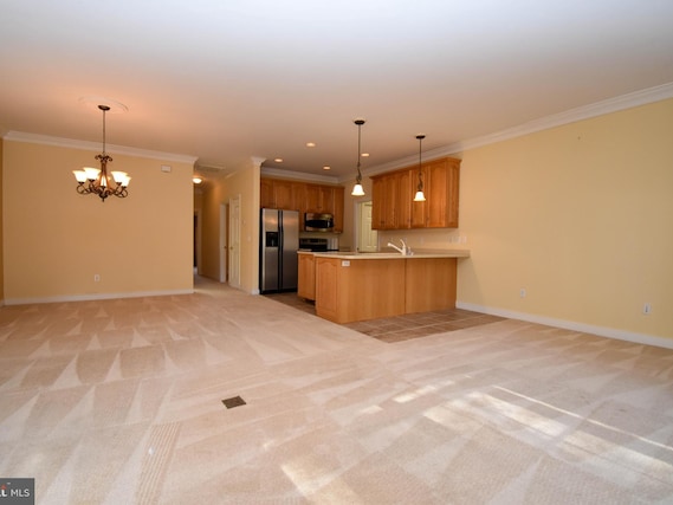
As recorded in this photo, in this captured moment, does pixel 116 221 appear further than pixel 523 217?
Yes

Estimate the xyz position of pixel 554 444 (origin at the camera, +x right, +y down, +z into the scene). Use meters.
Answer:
(1.18, 1.04, 1.86)

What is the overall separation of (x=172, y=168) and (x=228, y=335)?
4145 mm

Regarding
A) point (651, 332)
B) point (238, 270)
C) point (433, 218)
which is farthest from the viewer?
point (238, 270)

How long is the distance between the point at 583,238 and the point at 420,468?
12.7 ft

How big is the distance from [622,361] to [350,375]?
2579 millimetres

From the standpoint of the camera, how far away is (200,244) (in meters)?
10.6

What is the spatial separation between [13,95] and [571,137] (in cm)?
665

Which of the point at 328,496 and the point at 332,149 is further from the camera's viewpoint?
the point at 332,149

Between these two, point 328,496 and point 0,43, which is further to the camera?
point 0,43

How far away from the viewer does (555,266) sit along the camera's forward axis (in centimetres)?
446

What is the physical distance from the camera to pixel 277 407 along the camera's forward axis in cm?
219

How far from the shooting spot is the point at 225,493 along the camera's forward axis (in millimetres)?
1423

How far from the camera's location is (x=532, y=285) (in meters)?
4.70

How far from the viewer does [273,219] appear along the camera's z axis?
23.2 ft

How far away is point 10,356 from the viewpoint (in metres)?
2.97

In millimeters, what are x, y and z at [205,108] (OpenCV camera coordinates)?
(-1611, -1766, 4099)

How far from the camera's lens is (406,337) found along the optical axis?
3.83 m

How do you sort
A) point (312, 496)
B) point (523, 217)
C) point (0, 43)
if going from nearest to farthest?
point (312, 496), point (0, 43), point (523, 217)

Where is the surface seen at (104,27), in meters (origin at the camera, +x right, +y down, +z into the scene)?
(-1.78, -1.72, 2.55)

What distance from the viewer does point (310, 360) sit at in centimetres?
307

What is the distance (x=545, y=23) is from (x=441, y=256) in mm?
3325

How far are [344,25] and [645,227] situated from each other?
3782 millimetres
